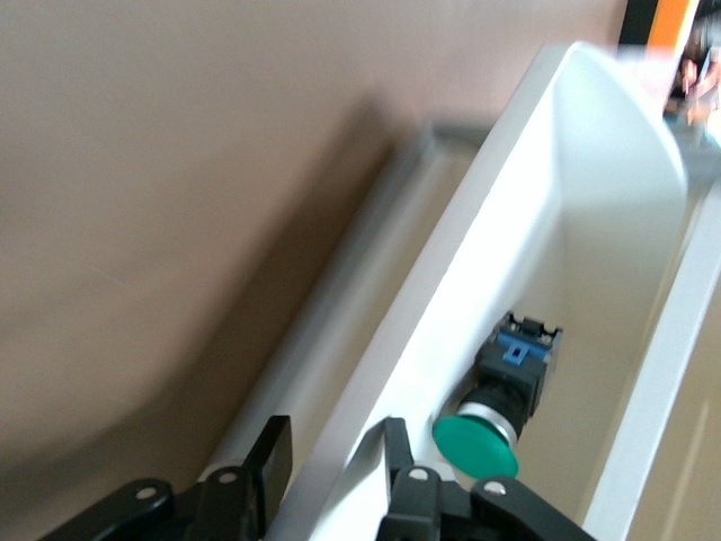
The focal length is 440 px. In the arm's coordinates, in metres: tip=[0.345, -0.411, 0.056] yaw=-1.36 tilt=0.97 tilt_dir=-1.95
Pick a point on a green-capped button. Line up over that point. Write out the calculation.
Green-capped button: pixel (471, 445)
Going straight down, the gripper lands at: (336, 440)
Offset right in the image ≈ 0.045 m
Offset up in the image ≈ -0.022 m
Image right, in the arm's axes = (cos(yaw), sin(yaw)) = (cos(-1.36), sin(-1.36)) = (0.209, -0.978)
Image up, in the arm's axes = (-sin(yaw), cos(yaw)) = (0.978, 0.209)
Move = offset right * image right + offset up * image up = 0.045 * (0.209, -0.978) + (-0.022) * (0.978, 0.209) = (-0.012, -0.049) m
Goal = tip + move = (0.345, -0.411) + (-0.012, -0.049) = (0.333, -0.460) m
Length of the move = sqrt((-0.012)^2 + (-0.049)^2) = 0.050 m
Lined up already (within 0.02 m)? 0.050 >= 0.02, so no
